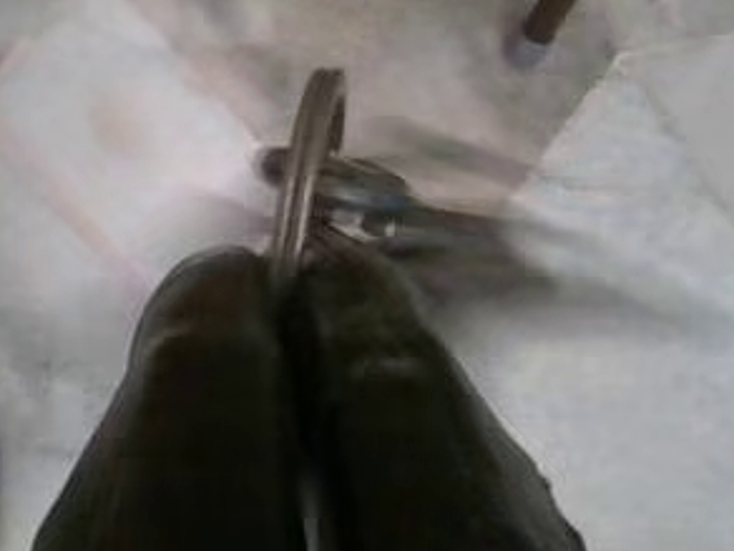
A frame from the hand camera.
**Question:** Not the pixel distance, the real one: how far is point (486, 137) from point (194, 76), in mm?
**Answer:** Approx. 201 millimeters

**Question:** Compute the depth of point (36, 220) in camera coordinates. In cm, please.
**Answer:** Approx. 61.6 centimeters

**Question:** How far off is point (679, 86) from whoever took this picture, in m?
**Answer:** Approx. 0.747 meters

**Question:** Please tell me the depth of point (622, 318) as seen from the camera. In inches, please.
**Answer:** Approx. 28.7 inches

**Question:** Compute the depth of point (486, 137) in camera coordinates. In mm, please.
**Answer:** Approx. 702 millimeters

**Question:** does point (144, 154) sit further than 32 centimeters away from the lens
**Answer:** Yes

